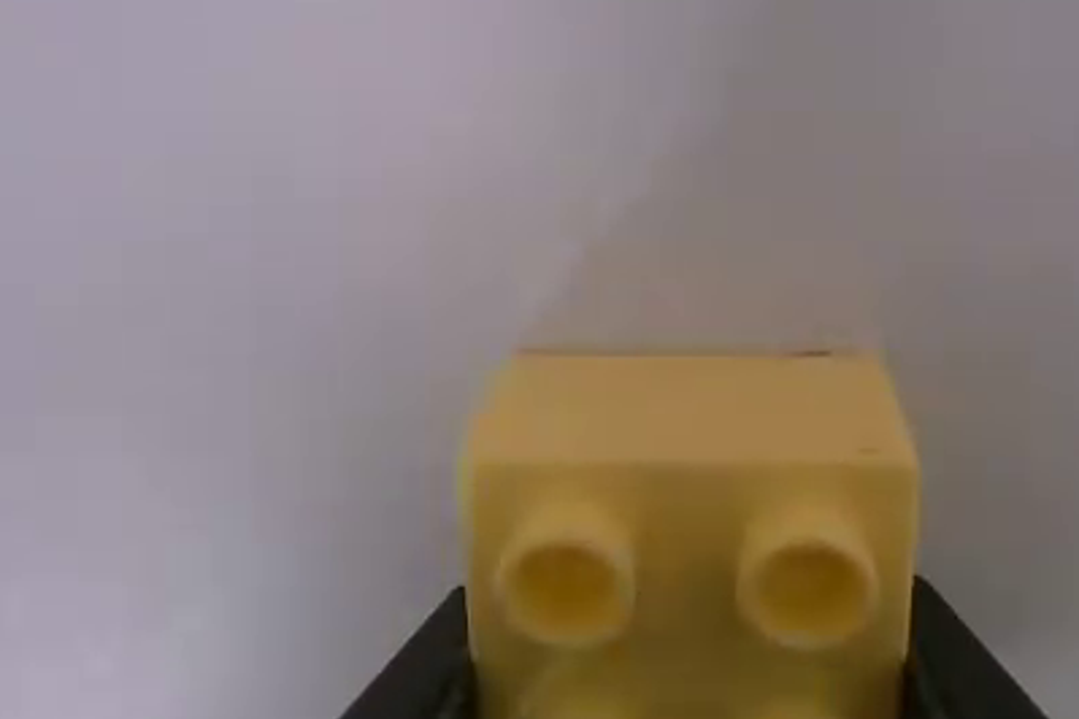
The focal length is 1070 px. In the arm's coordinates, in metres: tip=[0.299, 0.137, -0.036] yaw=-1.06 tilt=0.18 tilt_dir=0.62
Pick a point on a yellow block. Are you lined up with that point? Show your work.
Yellow block: at (690, 677)
Going straight down, the gripper lands at: (695, 641)
Offset right in the image ~ 0.000 m
Offset up in the image ~ 0.008 m (as if seen from straight overhead; perspective puts the point's pixel below the landing spot)
Image right, in the arm's axes = (cos(yaw), sin(yaw)) = (cos(-1.06), sin(-1.06)) = (0.489, -0.872)
Image up, in the arm's axes = (-sin(yaw), cos(yaw)) = (0.872, 0.489)
Move = offset right * image right + offset up * image up = 0.000 * (0.489, -0.872) + 0.008 * (0.872, 0.489) = (0.007, 0.004) m
New position = tip + move = (0.299, 0.137) + (0.007, 0.004) = (0.306, 0.141) m
Length of the move = sqrt(0.007**2 + 0.004**2) = 0.008 m
Lined up (within 0.02 m)? 0.008 < 0.02, so yes
